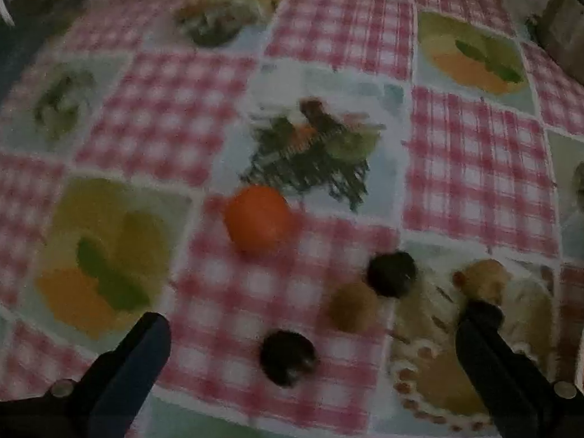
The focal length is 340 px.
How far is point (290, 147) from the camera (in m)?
0.231
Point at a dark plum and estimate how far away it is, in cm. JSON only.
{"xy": [289, 357], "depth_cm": 16.0}
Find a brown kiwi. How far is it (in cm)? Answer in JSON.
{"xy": [353, 306], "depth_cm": 16.9}
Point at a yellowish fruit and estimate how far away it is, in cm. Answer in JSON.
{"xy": [487, 275], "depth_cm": 17.6}
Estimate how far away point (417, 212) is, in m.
0.212
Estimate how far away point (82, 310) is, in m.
0.182
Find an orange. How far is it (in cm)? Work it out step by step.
Location: (258, 220)
Endpoints: (237, 192), (278, 250)
Size in pixels = √((278 − 237)² + (250 − 192)²) = 71 px
Physical size ≈ 3.9 cm
Distance from the camera = focal length × physical size / size in pixels = 340 × 3.9 / 71 = 18.7 cm
